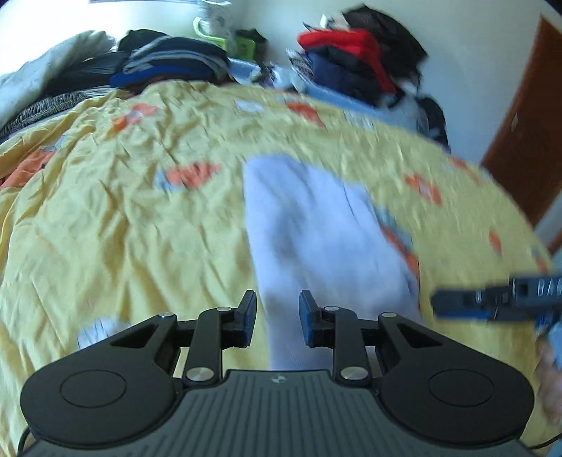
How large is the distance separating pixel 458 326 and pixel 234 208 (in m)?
0.286

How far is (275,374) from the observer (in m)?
0.060

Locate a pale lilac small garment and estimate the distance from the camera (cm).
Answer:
[316, 218], 27.0 cm

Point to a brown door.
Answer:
(527, 134)

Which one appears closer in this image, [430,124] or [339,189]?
[339,189]

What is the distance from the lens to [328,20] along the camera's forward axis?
5.396 feet

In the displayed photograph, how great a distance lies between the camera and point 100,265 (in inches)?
7.14

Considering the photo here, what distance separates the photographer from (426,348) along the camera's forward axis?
0.064 meters

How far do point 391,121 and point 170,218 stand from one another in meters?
0.799

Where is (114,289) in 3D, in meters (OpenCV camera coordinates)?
(-0.128, 0.044, 0.174)

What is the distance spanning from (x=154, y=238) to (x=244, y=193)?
0.375 ft

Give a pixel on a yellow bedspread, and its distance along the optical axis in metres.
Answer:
(123,229), 0.218 metres

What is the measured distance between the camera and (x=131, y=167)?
279mm

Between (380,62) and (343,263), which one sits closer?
(343,263)

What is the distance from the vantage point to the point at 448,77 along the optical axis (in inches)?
59.88

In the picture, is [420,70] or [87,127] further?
[420,70]

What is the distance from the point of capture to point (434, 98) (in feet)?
5.531

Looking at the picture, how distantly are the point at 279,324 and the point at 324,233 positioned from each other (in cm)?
11.6

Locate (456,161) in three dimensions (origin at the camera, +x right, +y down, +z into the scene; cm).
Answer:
(59.6, -24.1, 70.8)

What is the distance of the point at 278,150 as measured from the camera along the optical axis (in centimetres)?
39.5
